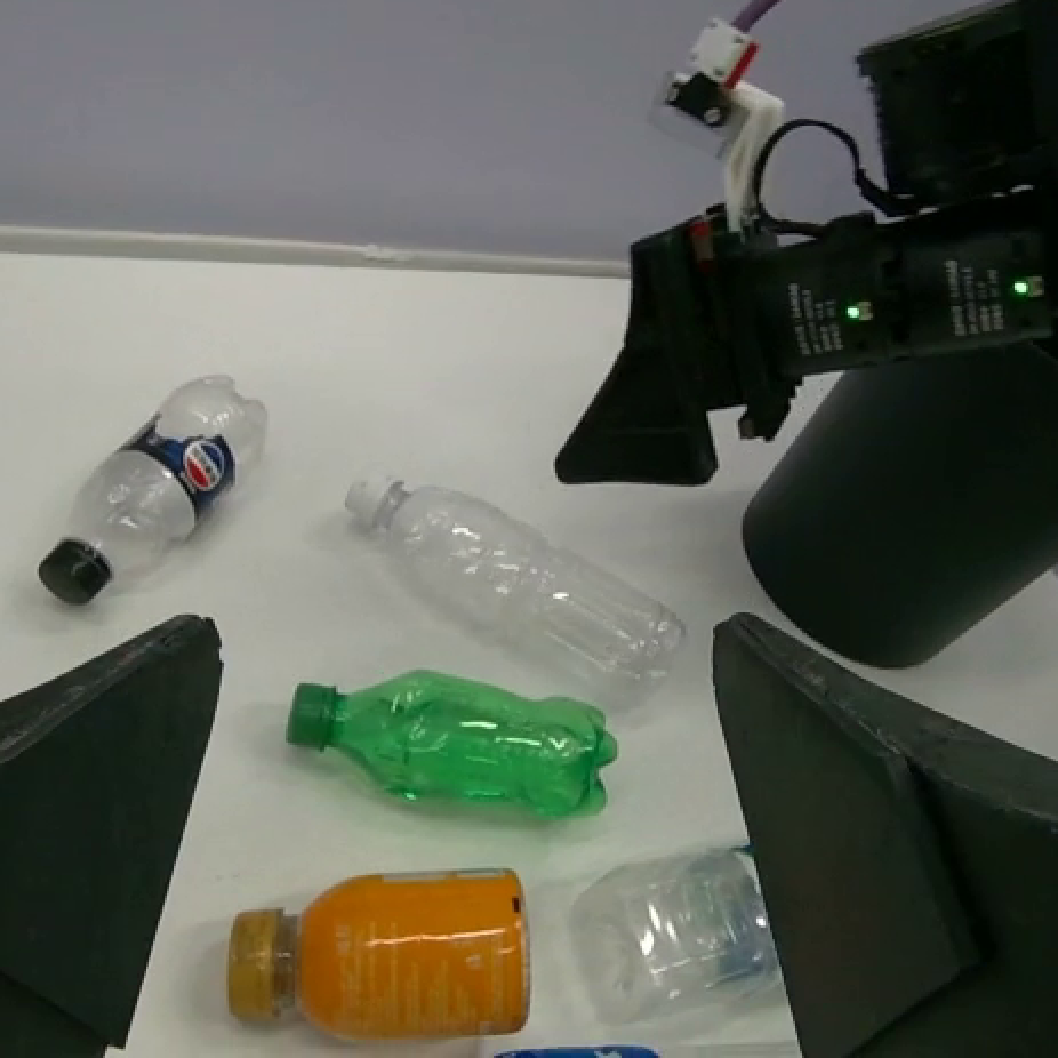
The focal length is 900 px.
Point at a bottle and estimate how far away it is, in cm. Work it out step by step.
Location: (151, 492)
Opposite edges: (53, 592), (245, 400)
Span in the image = √((245 − 53)² + (592 − 400)²) = 272 px
Actual span ≈ 15.0 cm
Distance from the camera = focal length × actual span ÷ span in the image = 900 × 15.0 ÷ 272 = 49.6 cm
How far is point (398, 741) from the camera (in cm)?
42.3
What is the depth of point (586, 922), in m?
0.433
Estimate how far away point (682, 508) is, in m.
0.672
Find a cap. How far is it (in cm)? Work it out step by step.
Location: (74, 572)
Opposite edges: (53, 550), (96, 593)
Span in the image = √((96 − 53)² + (593 − 550)²) = 61 px
Actual span ≈ 2.9 cm
Distance from the camera = focal length × actual span ÷ span in the image = 900 × 2.9 ÷ 61 = 42.8 cm
